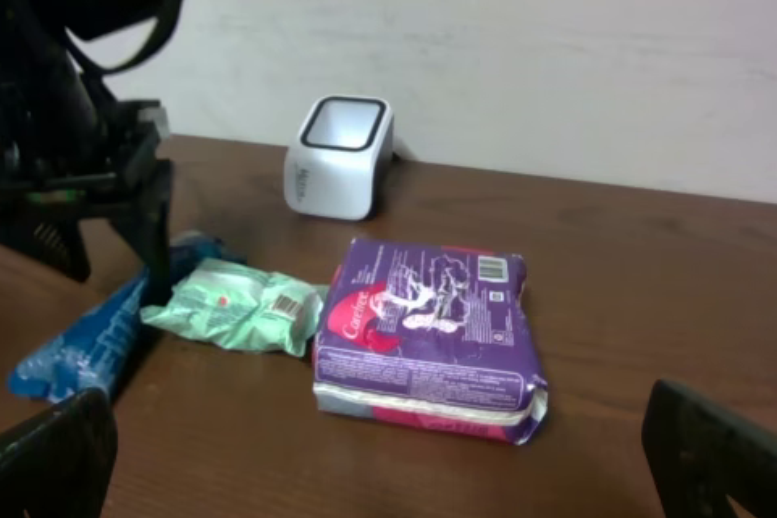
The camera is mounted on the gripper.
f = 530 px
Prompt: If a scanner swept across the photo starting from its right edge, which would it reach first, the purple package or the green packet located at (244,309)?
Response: The purple package

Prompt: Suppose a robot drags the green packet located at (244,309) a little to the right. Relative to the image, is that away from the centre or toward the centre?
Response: Toward the centre

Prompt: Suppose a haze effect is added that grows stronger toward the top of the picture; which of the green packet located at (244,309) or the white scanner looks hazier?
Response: The white scanner

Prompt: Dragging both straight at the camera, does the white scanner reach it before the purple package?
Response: No

